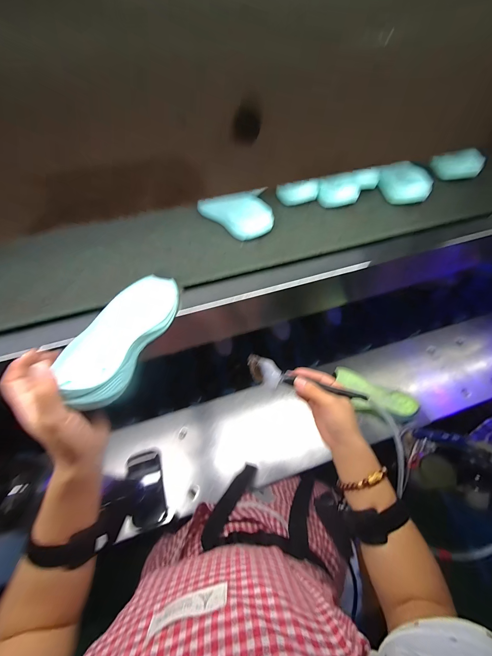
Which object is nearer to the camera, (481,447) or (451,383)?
(481,447)

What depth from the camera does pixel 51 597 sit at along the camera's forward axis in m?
0.28

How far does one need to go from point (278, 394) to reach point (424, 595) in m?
0.48

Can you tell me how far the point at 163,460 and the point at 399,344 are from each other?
32.00 inches

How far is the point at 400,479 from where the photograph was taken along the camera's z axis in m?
0.39

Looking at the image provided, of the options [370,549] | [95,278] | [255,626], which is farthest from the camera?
[95,278]

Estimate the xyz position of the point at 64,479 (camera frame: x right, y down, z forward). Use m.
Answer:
(-0.173, 0.145, 0.251)

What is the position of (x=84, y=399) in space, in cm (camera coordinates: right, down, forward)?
(-15.4, 6.8, 25.1)

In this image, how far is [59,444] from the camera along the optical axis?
9.39 inches

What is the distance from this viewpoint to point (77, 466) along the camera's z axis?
9.93 inches

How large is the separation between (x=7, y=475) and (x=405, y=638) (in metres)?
1.12

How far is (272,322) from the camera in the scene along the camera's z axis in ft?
2.84

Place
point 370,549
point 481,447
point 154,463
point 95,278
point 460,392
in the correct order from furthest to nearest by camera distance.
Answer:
point 460,392 > point 154,463 > point 481,447 > point 95,278 > point 370,549

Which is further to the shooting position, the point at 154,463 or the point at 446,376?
the point at 446,376

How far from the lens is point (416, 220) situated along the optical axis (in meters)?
0.51

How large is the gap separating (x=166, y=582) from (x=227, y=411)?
0.45m

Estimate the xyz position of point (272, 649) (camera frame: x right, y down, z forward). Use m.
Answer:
(0.017, 0.211, 0.172)

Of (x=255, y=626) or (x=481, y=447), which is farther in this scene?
(x=481, y=447)

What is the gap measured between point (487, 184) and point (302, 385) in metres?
0.62

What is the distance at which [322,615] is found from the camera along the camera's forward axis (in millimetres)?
209

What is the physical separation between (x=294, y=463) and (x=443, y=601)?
396 millimetres

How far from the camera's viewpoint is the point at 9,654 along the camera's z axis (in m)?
0.25

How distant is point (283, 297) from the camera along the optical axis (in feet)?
2.79
